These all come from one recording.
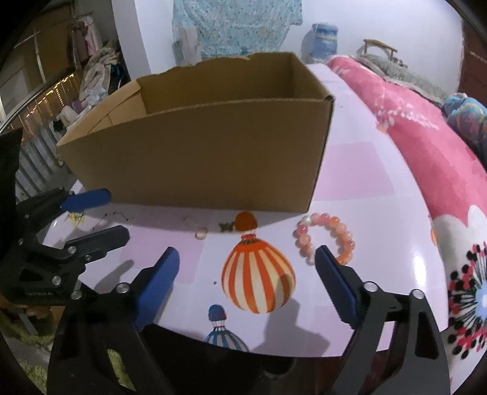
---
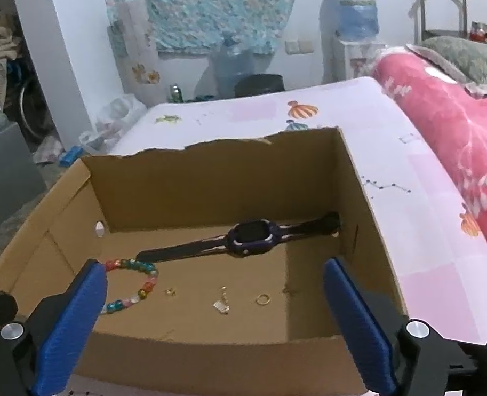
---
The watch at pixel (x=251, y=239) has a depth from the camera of 34.1 cm.
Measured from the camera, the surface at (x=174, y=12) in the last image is 173.9 cm away.
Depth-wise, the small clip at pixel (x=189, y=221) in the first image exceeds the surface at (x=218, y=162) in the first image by 4.9 cm.
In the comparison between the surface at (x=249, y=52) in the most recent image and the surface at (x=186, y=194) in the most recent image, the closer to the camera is the surface at (x=186, y=194) in the most recent image.
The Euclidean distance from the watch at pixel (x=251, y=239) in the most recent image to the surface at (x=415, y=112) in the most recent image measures 38.9 cm.
